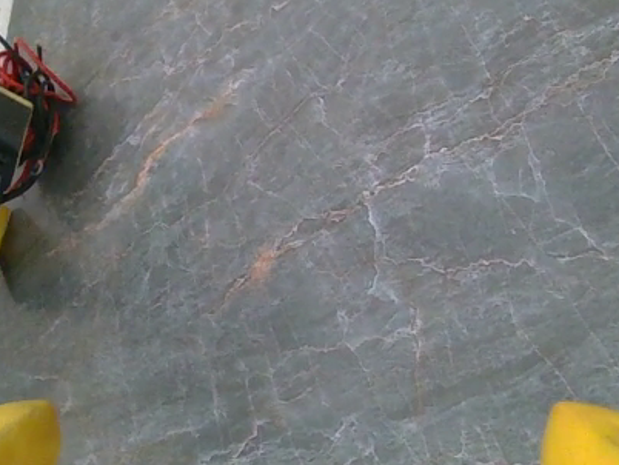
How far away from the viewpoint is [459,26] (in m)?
0.254

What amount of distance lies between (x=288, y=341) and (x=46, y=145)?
23.5cm

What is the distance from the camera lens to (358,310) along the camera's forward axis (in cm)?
25.3

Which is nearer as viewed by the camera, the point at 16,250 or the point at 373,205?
the point at 373,205

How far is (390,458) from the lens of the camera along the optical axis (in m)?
0.232

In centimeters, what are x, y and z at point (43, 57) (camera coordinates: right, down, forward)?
(-20.8, -13.7, 45.9)

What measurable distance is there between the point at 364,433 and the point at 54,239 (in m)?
0.256

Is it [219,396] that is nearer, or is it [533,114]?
[533,114]

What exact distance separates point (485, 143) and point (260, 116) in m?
0.123

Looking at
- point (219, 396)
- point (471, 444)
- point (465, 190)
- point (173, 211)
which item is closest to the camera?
point (471, 444)

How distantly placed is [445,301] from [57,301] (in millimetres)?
256

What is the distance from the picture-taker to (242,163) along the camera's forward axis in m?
0.311

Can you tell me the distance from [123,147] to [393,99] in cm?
18.7

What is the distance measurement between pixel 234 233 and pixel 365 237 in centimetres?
7.6

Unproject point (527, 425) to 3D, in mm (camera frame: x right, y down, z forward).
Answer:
(74, 65, 207)

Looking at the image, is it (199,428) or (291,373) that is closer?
(291,373)

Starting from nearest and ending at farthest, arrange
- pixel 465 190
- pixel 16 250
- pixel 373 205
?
pixel 465 190 → pixel 373 205 → pixel 16 250

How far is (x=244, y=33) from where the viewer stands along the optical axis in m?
0.332

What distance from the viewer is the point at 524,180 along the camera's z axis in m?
0.225

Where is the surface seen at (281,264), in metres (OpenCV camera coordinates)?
(-0.013, 0.014, 0.282)

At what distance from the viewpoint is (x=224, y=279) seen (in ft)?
0.987

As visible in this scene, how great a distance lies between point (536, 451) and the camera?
204 millimetres

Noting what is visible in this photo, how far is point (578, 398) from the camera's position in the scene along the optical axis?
20.0cm
